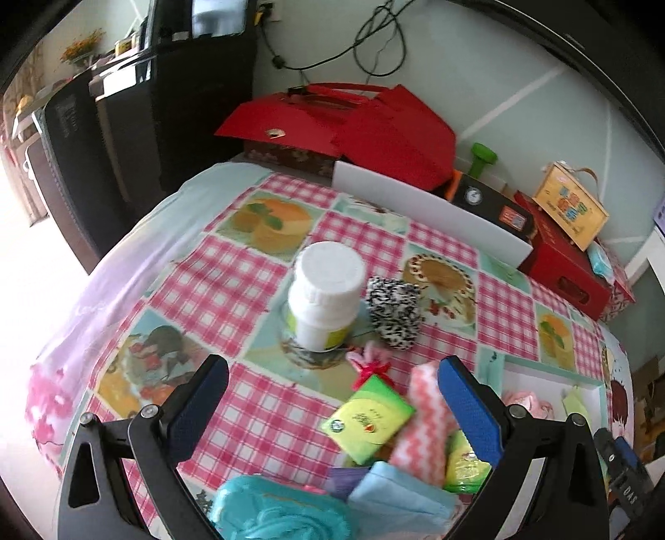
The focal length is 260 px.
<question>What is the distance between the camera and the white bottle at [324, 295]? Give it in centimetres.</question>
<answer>It's roughly 16.7 cm from the lens.</answer>
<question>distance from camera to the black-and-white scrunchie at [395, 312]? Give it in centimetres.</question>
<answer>Depth: 24.0 cm.</answer>
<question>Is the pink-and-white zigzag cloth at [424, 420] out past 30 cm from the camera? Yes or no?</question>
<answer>no</answer>
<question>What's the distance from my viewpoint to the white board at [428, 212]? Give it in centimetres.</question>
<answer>41.1 cm, roughly.</answer>
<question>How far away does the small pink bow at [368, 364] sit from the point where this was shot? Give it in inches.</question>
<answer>Roughly 8.7 in.</answer>
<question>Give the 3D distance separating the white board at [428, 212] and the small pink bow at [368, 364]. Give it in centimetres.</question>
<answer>Looks like 30.6 cm.</answer>
